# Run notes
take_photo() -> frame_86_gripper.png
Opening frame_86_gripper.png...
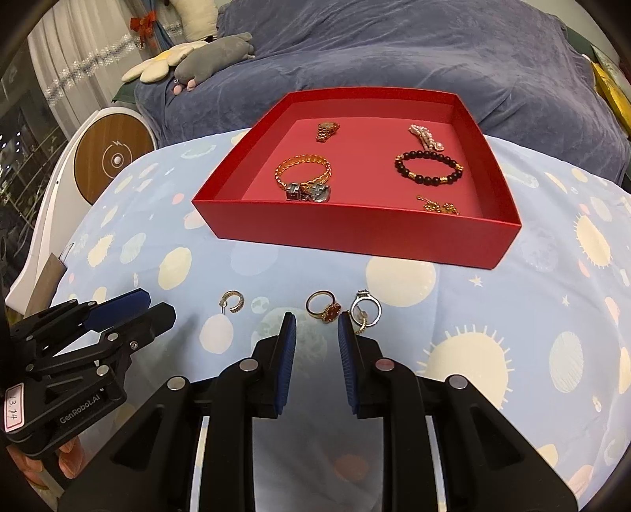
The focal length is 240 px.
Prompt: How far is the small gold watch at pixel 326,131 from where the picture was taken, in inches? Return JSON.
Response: {"answer_in": 10.8}

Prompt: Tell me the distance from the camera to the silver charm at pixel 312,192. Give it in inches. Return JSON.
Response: {"answer_in": 8.5}

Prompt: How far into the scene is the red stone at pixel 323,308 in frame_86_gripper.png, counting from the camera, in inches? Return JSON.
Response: {"answer_in": 6.3}

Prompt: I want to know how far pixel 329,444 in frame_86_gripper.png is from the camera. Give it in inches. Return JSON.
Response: {"answer_in": 4.2}

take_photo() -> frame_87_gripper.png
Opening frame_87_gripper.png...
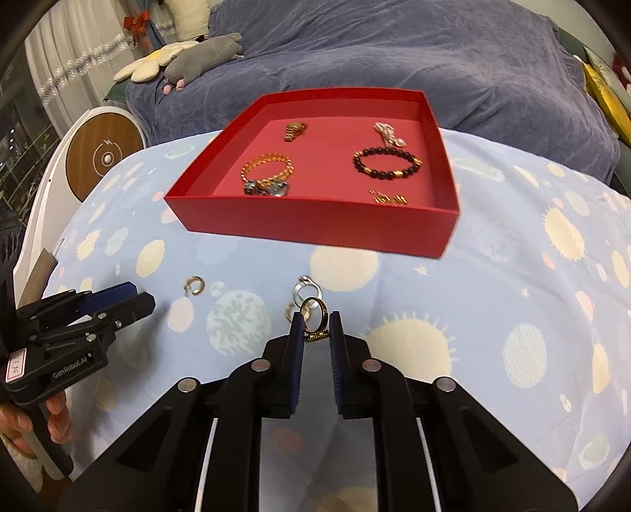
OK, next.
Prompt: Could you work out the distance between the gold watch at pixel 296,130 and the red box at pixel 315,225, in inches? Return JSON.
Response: {"answer_in": 7.5}

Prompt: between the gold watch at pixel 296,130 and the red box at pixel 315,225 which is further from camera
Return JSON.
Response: {"answer": "gold watch"}

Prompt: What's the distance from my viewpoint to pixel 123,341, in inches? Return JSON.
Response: {"answer_in": 6.4}

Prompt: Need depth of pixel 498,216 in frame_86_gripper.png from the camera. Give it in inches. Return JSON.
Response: {"answer_in": 5.5}

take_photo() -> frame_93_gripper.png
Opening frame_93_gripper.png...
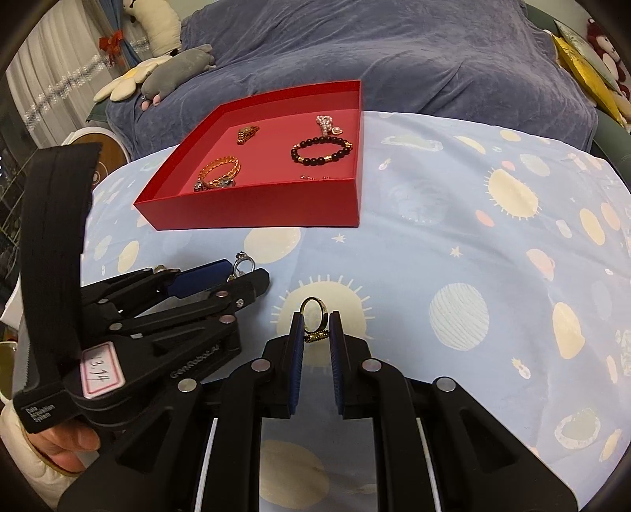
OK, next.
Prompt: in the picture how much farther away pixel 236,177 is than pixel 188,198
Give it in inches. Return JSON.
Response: {"answer_in": 3.1}

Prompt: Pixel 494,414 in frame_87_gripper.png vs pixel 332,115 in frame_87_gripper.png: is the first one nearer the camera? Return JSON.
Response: {"answer": true}

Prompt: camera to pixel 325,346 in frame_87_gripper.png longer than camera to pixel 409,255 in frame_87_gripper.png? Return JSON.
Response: {"answer": false}

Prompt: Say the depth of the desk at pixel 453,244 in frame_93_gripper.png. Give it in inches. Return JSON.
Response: {"answer_in": 6.6}

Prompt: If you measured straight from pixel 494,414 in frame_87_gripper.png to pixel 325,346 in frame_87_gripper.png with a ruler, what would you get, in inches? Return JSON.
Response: {"answer_in": 4.9}

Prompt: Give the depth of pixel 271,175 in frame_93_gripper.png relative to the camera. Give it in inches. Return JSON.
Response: {"answer_in": 10.1}

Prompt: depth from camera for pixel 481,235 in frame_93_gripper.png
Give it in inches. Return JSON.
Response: {"answer_in": 6.5}

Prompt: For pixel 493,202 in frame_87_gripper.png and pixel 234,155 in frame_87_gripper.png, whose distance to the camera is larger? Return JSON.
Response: {"answer": "pixel 234,155 in frame_87_gripper.png"}

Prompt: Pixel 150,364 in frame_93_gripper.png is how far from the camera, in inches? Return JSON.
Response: {"answer_in": 2.6}

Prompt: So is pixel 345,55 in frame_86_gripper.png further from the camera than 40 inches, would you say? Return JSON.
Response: {"answer": false}

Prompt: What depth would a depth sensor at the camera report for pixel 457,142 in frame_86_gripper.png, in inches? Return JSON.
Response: {"answer_in": 9.3}

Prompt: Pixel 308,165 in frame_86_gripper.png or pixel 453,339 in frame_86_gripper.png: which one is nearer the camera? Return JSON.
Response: {"answer": "pixel 453,339 in frame_86_gripper.png"}

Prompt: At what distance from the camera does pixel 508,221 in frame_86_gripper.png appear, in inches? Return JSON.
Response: {"answer_in": 4.8}

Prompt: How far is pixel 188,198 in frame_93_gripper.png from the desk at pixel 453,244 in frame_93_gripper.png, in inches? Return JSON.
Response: {"answer_in": 8.9}

